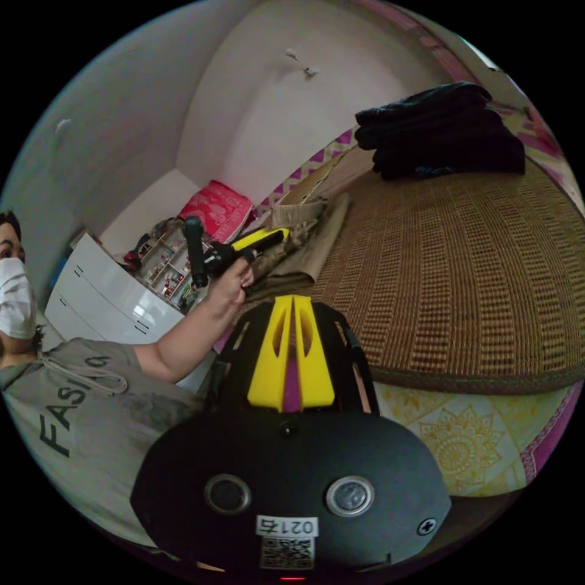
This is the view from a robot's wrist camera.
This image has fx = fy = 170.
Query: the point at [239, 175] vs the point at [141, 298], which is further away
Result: The point at [239, 175].
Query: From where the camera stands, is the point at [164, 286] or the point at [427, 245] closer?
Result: The point at [427, 245].
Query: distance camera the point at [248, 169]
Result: 6.6 feet.
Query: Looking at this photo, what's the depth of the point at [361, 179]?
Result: 1.7 feet.
